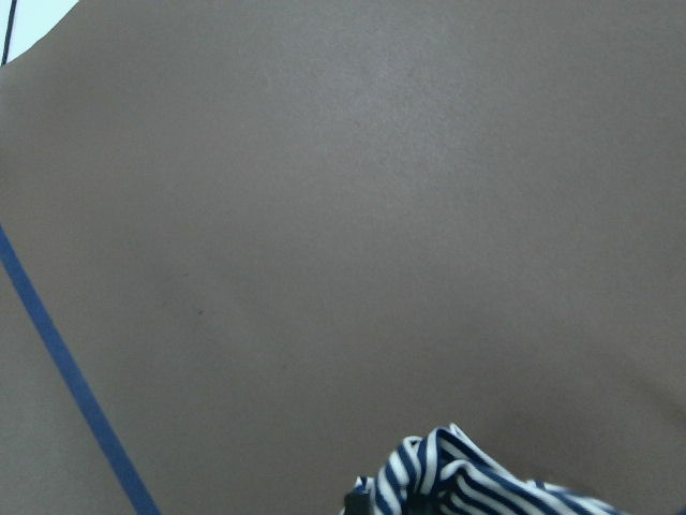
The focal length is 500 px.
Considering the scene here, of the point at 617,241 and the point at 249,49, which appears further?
the point at 249,49

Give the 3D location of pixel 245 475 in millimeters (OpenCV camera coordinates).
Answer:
(-43, 96, 217)

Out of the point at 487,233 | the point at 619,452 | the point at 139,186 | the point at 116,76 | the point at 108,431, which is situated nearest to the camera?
the point at 619,452

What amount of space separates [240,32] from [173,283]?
0.466 ft

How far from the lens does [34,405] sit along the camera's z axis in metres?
0.254

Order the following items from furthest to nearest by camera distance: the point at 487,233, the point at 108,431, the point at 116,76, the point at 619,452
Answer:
the point at 116,76 → the point at 108,431 → the point at 487,233 → the point at 619,452

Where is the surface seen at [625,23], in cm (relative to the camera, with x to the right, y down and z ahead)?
(12.4, -10.2, 21.7)

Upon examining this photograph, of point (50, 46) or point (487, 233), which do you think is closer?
point (487, 233)

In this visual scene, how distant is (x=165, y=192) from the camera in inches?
10.34

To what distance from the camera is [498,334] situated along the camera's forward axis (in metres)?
0.203

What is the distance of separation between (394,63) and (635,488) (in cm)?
20.6

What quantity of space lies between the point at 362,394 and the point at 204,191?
0.427 feet

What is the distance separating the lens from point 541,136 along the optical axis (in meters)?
0.216

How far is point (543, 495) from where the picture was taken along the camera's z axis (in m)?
0.168

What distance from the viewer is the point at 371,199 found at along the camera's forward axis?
23.2cm

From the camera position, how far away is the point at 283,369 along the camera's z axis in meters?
0.224

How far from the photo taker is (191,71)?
27.6cm

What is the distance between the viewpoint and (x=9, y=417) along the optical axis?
257mm

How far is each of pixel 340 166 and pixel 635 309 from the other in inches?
5.49

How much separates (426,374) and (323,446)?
2.12 inches

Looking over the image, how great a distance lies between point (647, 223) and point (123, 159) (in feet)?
0.849

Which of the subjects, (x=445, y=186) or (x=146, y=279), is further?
(x=146, y=279)

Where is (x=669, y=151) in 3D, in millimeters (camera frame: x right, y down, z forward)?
(132, -42, 201)
